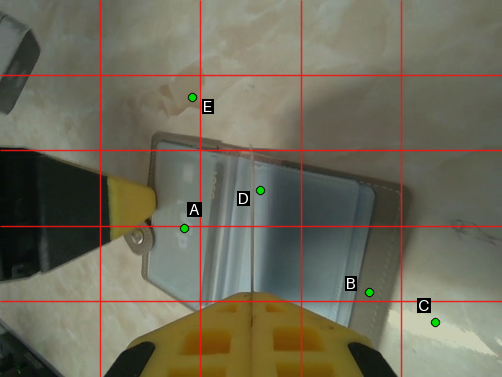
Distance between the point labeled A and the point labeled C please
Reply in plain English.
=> I get 13.2 cm.
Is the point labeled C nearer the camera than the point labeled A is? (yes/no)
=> Yes
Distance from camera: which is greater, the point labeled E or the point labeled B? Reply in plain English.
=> The point labeled E is farther.
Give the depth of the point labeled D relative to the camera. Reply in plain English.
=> The depth is 15.0 cm.
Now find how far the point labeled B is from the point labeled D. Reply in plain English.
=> About 6.5 cm, straight-line.
